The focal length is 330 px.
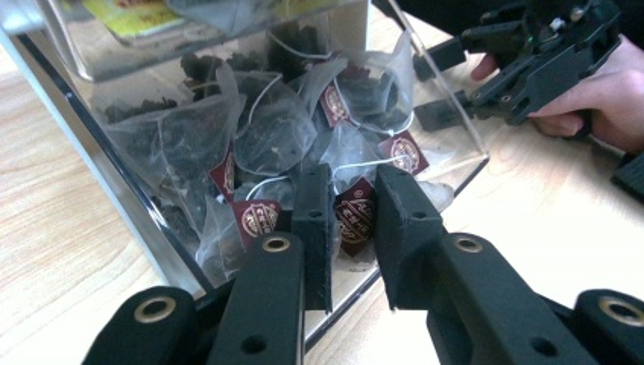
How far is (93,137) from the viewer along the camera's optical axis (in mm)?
95

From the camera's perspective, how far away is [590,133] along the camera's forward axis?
0.906ft

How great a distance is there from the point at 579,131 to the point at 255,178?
0.28 m

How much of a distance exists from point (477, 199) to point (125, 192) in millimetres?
216

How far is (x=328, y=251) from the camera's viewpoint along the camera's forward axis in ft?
0.26

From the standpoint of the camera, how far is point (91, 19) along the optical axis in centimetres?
7.3

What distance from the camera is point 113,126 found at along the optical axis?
0.356 feet

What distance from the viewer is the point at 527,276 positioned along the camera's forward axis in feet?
0.66

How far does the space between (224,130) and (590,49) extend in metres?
0.24

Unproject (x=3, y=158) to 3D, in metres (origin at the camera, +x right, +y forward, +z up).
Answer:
(-0.198, 0.204, 0.015)

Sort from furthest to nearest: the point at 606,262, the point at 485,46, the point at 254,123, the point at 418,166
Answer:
the point at 485,46 → the point at 606,262 → the point at 418,166 → the point at 254,123

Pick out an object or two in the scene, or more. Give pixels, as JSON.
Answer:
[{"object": "white strings", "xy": [258, 181]}]

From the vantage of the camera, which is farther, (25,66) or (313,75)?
(313,75)

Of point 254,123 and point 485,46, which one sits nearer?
point 254,123

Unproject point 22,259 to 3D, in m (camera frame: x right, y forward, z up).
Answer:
(-0.155, 0.169, -0.040)

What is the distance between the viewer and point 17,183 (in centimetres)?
19.5

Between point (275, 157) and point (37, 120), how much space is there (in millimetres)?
208

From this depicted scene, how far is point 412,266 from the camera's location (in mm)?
79
